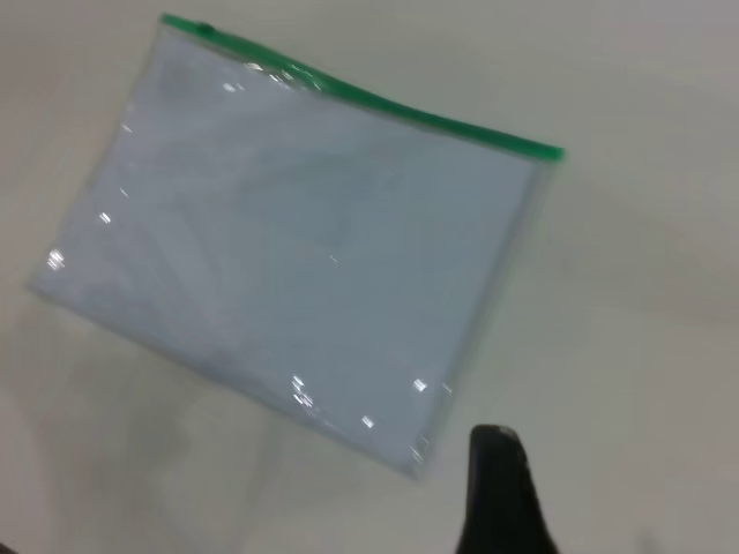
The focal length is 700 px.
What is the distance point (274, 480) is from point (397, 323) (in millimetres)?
123

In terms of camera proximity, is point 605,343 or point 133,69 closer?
point 605,343

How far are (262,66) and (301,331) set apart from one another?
210mm

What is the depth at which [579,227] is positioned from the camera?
17.71 inches

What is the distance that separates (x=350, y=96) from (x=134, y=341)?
230mm

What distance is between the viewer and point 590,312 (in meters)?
0.428

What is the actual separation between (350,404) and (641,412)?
0.169 m

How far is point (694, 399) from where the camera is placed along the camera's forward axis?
398 mm

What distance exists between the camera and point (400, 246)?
18.32 inches

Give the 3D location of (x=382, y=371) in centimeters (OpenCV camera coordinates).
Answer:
(1.2, 5.5, 43.7)

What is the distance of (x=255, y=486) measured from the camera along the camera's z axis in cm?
43.3

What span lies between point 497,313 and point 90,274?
29.0 cm

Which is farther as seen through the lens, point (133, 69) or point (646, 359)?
point (133, 69)

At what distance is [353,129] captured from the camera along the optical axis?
502mm

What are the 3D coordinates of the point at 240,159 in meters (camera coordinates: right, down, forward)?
(-0.088, -0.089, 0.507)

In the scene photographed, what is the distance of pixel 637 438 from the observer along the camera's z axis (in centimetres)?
39.6

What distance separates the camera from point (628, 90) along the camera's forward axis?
18.90 inches

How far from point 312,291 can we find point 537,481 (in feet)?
0.599

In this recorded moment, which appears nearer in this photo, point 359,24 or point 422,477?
point 422,477

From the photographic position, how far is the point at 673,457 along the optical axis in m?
0.389

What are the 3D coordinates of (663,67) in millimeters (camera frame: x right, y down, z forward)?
(204, -147, 482)
